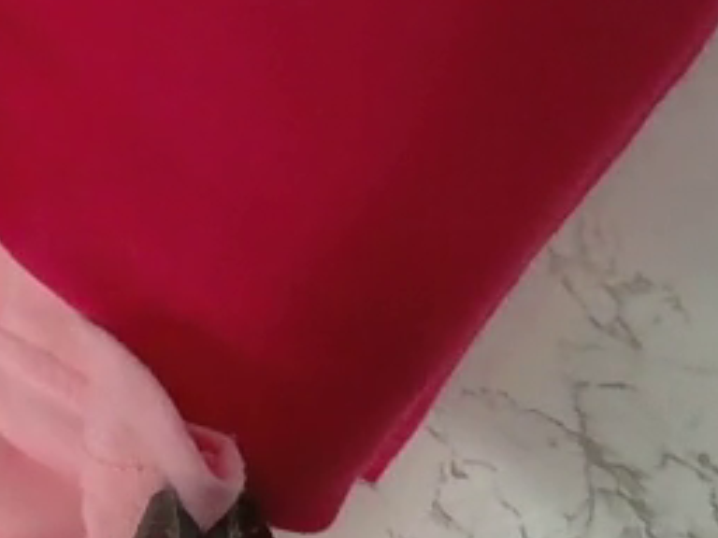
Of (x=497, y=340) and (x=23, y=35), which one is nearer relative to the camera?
(x=23, y=35)

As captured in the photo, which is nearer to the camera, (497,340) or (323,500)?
(323,500)

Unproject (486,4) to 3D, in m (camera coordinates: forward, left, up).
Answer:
(0.140, -0.015, 0.032)

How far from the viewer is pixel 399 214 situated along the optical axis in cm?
14.2

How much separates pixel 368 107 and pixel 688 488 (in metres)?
0.078

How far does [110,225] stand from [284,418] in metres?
0.036

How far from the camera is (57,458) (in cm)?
20.0

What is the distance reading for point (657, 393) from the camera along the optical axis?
0.568ft

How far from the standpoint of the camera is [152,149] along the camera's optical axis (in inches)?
5.93

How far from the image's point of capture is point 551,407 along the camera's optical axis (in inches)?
7.08

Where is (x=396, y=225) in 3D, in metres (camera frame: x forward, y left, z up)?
(0.142, -0.004, 0.005)

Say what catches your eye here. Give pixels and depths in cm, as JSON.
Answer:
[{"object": "red shirt", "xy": [256, 1], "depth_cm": 14.7}]

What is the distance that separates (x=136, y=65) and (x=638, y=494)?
3.94 inches

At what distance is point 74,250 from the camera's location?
0.153 metres

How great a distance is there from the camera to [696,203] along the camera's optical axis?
6.68 inches

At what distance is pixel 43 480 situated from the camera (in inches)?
8.21

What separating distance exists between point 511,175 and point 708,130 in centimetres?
4.2

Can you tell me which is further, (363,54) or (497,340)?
(497,340)
